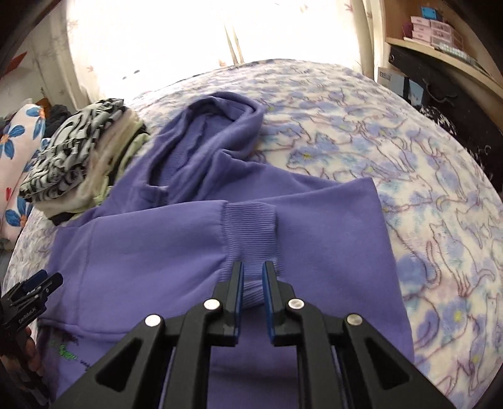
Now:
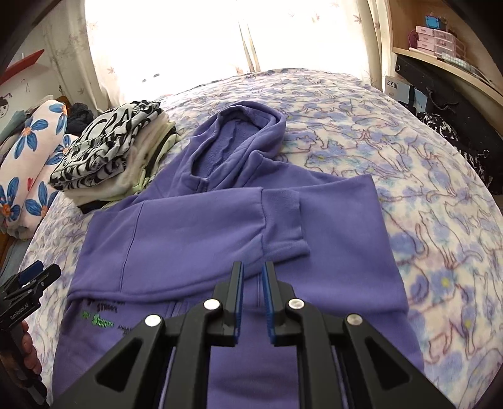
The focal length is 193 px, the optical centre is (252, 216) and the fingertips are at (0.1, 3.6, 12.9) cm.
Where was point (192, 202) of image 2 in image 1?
[143, 220]
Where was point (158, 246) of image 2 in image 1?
[108, 276]
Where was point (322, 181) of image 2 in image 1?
[308, 187]
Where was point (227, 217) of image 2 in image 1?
[180, 242]
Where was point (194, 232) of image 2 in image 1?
[144, 259]
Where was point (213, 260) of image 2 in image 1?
[162, 301]
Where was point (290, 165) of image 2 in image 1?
[268, 167]
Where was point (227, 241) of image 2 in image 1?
[179, 278]
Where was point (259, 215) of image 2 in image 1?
[218, 242]
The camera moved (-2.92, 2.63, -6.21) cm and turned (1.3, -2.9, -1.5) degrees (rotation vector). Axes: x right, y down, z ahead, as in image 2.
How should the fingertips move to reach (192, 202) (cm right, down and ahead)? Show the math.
In image 1: (143, 220)
Lens distortion: too large to triangulate
Depth ≈ 26.2 cm
Right of the camera ≈ -8.4 cm
Down from the camera ≈ -2.0 cm
From the fingertips = (right, down, depth) - fingertips = (-8.4, -2.0, 26.2) - (0.1, 3.6, 12.9) = (-8.5, -5.6, 13.3) cm
Would closing now pinch that exact spot? no
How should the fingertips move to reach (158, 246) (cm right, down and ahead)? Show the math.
In image 1: (108, 276)
Lens distortion: too large to triangulate
Depth ≈ 23.0 cm
Right of the camera ≈ -12.4 cm
Down from the camera ≈ 4.0 cm
From the fingertips = (right, down, depth) - fingertips = (-12.4, 4.0, 23.0) - (0.1, 3.6, 12.9) = (-12.5, 0.4, 10.1) cm
Would closing now pinch that exact spot? no
